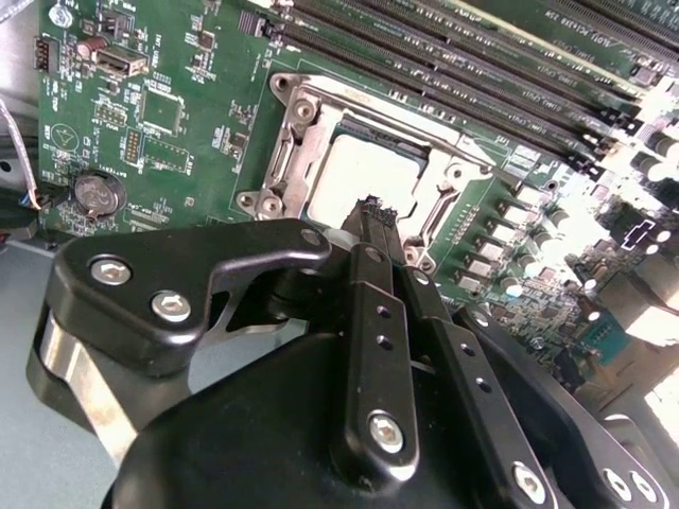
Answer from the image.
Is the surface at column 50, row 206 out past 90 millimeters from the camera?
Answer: Yes
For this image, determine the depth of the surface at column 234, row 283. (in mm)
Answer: 94 millimeters
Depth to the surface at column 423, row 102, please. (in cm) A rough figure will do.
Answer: 17 centimeters
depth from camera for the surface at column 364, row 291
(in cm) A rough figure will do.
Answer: 10 centimeters
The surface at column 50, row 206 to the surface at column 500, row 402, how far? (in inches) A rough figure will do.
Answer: 8 inches
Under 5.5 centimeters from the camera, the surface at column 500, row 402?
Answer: No
